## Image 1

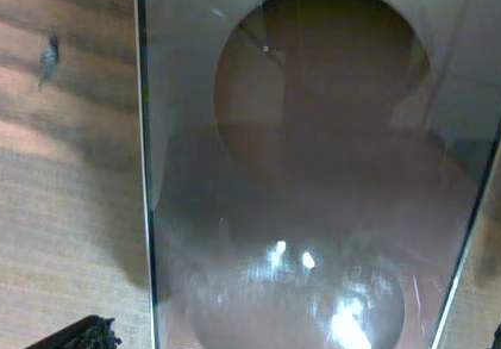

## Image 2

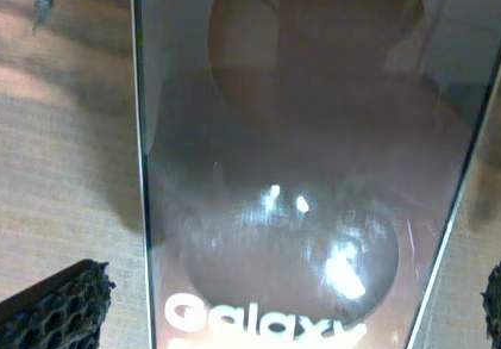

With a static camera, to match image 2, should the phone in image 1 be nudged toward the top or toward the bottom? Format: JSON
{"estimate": "toward the top"}
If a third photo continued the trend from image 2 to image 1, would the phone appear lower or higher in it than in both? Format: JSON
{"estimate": "lower"}
